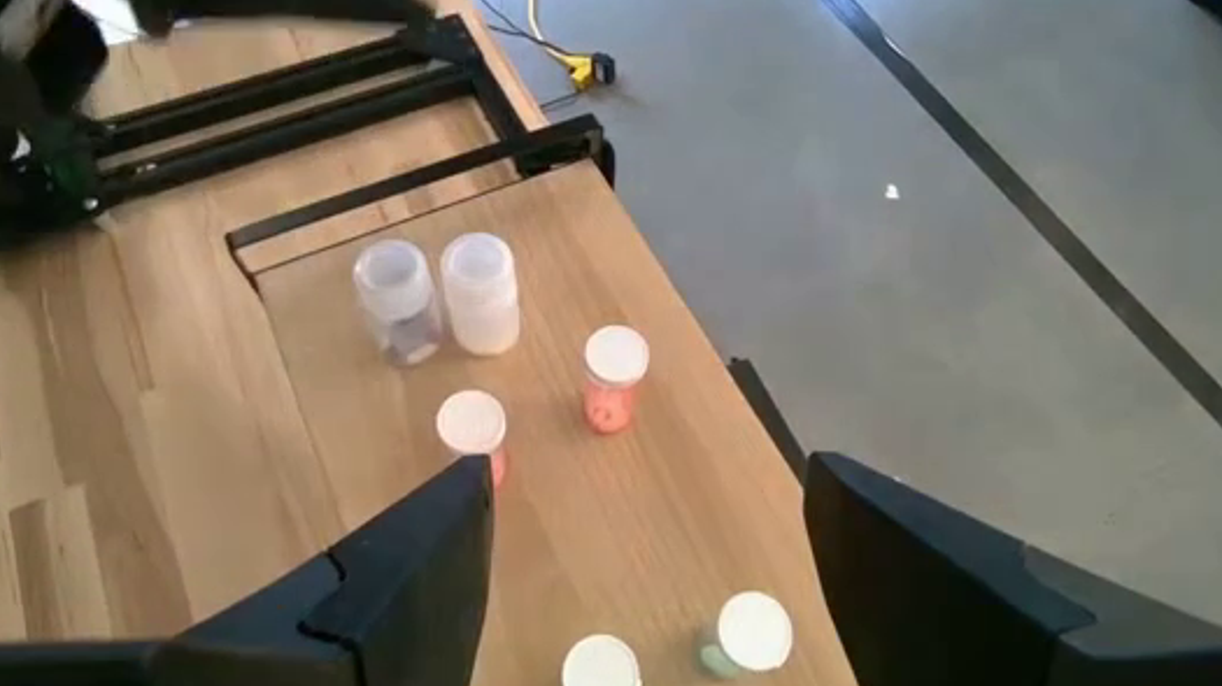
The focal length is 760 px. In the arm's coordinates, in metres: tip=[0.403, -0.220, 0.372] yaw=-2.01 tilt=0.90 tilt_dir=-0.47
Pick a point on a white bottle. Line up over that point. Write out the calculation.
White bottle: pixel (478, 280)
Where the gripper would land: (602, 666)
Gap right in the image ≈ -0.055 m
Gap up in the image ≈ 0.161 m
Image right, in the arm's axes = (cos(yaw), sin(yaw)) = (cos(-2.01), sin(-2.01)) = (-0.425, -0.905)
Image up, in the arm's axes = (-sin(yaw), cos(yaw)) = (0.905, -0.425)
Move = gap right × image right + gap up × image up = -0.055 × (-0.425, -0.905) + 0.161 × (0.905, -0.425) = (0.169, -0.019) m
New position = tip + move = (0.403, -0.220) + (0.169, -0.019) = (0.572, -0.239) m
Distance to move = √(0.169² + (-0.019)²) = 0.170 m
Lined up before moving (within 0.02 m)? 0.170 ≥ 0.02, so no
